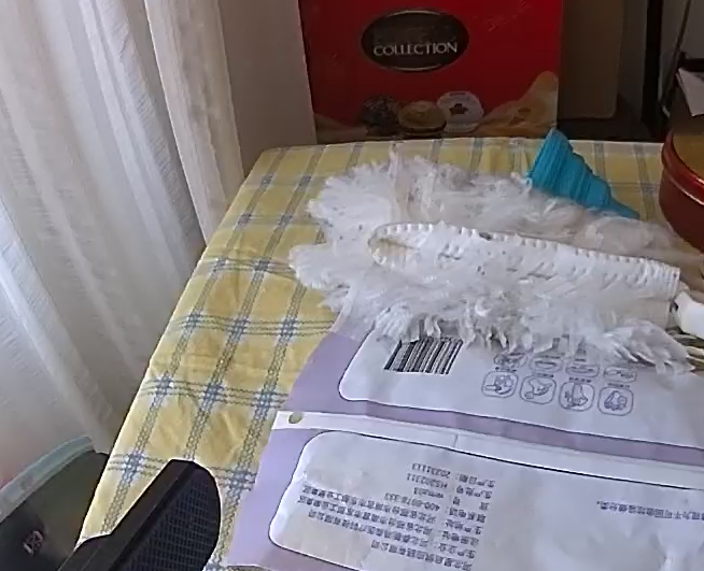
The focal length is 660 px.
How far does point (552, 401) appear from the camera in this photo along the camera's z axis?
10.26 inches

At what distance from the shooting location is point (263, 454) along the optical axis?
0.945 ft

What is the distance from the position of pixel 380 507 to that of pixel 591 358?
113 mm

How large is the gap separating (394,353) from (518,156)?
0.21m

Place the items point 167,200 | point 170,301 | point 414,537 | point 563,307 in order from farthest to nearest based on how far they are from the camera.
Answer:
1. point 170,301
2. point 167,200
3. point 563,307
4. point 414,537

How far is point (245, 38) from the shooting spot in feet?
1.84

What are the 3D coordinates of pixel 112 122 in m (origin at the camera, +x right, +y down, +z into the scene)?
(-0.175, -0.114, 0.446)

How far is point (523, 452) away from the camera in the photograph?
24.8 centimetres

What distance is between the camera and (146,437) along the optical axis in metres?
0.32

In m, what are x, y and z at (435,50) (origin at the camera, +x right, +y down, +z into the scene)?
(0.084, -0.258, 0.694)

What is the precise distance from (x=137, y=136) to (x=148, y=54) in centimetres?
6.0

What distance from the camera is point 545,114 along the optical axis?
0.73 metres

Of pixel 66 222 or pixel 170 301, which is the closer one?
pixel 66 222

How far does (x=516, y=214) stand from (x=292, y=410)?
139 mm

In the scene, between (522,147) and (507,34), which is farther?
(507,34)

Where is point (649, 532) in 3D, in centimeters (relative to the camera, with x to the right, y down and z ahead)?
(10.5, 9.2, 21.2)

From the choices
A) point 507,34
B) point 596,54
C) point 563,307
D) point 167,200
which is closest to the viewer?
point 563,307

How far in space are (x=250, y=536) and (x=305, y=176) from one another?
10.91 inches

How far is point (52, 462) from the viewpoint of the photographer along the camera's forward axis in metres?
0.50

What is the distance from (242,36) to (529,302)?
39.6 centimetres

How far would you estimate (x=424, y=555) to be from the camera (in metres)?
0.23

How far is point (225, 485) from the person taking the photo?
0.952 feet

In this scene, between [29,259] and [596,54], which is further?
[596,54]
